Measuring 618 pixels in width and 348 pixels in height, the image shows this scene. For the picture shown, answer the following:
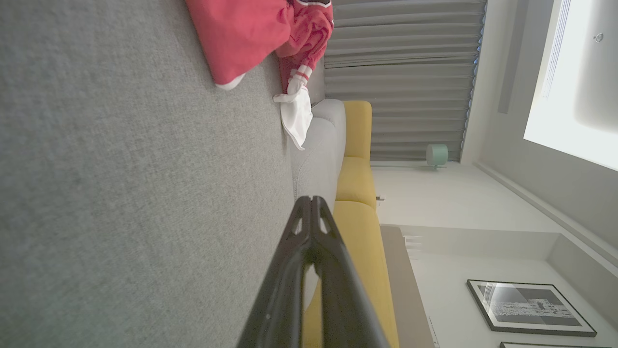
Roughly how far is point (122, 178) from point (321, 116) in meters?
1.690

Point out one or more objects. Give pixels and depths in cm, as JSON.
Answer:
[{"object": "white wall", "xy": [458, 300], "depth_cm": 161.7}]

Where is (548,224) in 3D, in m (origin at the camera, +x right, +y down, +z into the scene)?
(2.058, 0.337, 1.945)

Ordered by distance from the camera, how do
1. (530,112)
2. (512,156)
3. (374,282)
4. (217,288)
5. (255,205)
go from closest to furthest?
(217,288) < (255,205) < (374,282) < (530,112) < (512,156)

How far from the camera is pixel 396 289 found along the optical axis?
4.560 feet

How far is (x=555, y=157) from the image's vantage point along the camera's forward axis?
2148 mm

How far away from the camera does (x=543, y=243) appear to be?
1865mm

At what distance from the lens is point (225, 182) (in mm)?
190

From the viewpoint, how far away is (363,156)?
2890mm

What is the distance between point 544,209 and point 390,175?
5.196ft

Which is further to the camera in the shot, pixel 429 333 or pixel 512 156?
pixel 512 156

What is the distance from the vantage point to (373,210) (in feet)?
5.826

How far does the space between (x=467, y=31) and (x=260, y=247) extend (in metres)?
3.996

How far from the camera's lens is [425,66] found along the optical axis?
3.195 meters

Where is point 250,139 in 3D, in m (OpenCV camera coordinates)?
(-0.058, -0.045, 0.231)

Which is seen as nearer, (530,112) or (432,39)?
(530,112)

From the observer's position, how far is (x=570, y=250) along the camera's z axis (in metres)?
1.698

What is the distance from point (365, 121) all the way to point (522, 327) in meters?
2.265
